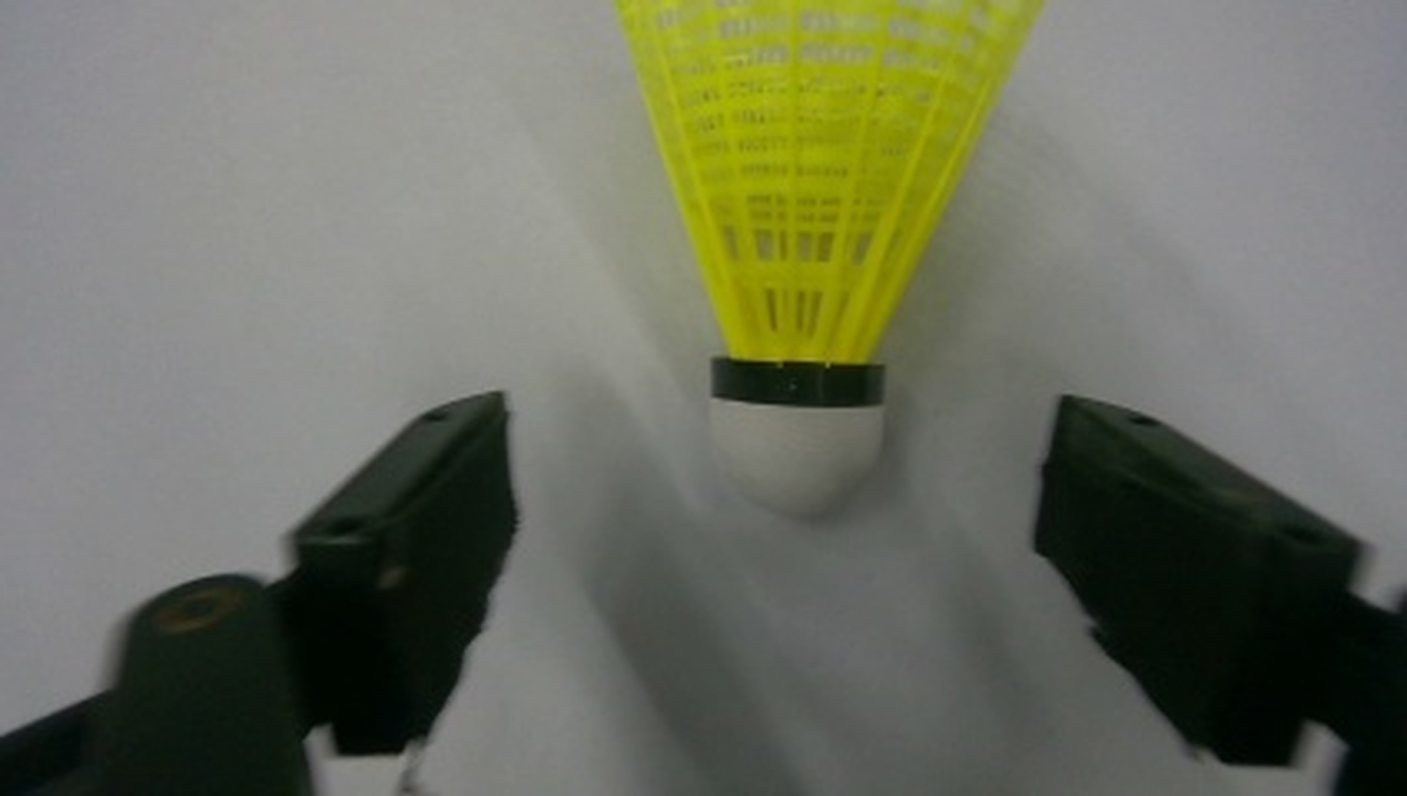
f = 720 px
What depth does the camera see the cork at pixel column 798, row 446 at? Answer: 10.1 centimeters
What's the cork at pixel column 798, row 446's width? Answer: 2.4 centimeters
